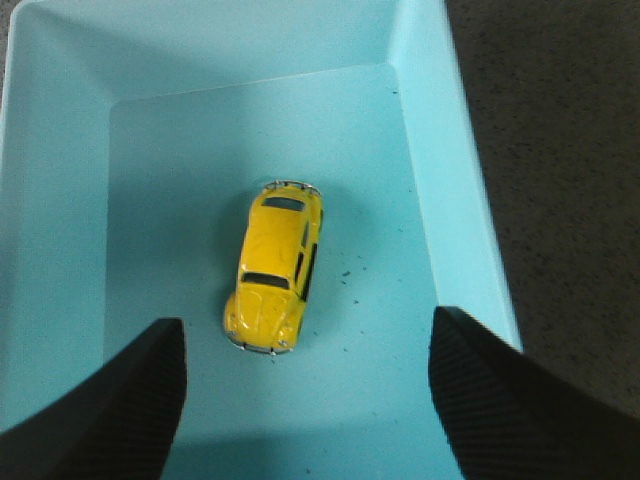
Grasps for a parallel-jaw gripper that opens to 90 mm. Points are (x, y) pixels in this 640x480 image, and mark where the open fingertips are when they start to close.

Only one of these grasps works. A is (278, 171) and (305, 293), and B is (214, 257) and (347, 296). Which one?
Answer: B

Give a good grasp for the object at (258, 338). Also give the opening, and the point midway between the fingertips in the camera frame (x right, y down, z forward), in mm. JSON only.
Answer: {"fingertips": [[232, 256], [330, 280]], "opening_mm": 65, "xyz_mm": [-25, 32, 308]}

